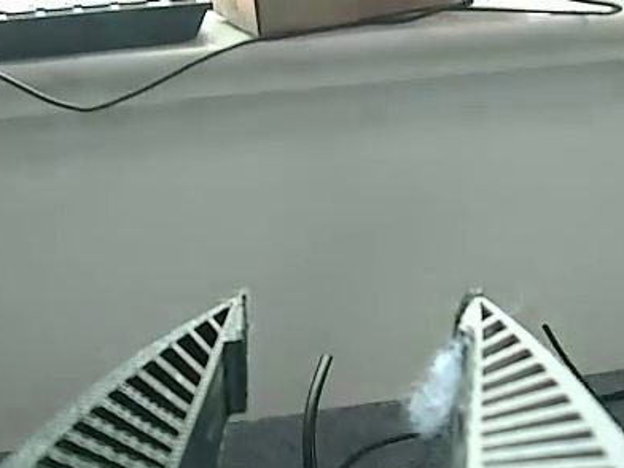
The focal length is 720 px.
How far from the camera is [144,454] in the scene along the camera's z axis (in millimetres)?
95

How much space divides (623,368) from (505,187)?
189 mm

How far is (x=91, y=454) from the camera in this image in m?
0.093

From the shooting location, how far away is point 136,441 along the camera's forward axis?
0.315ft

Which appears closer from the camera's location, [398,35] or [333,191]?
[398,35]

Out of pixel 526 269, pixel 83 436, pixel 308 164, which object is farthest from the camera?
pixel 526 269

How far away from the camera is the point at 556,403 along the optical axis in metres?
0.099

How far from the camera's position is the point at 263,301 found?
0.498 metres

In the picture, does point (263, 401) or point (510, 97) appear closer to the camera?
point (510, 97)

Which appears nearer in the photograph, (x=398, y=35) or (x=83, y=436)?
(x=83, y=436)

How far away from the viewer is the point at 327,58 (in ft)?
1.332

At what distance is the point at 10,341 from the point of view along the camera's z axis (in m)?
0.484

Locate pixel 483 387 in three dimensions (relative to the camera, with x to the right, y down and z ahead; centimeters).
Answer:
(2.4, 2.2, 10.4)

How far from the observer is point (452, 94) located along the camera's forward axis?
0.453 m

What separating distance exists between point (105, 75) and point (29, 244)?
0.133m

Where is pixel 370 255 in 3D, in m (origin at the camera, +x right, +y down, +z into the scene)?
(0.040, 0.015, 0.495)

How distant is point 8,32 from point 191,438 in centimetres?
35.0

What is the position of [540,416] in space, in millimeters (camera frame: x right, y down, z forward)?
(30, 24, 97)

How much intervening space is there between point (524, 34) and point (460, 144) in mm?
81

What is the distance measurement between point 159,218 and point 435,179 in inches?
7.18

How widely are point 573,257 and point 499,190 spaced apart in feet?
0.267

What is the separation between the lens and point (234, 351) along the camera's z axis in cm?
12.2

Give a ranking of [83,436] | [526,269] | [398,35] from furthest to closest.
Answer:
[526,269], [398,35], [83,436]
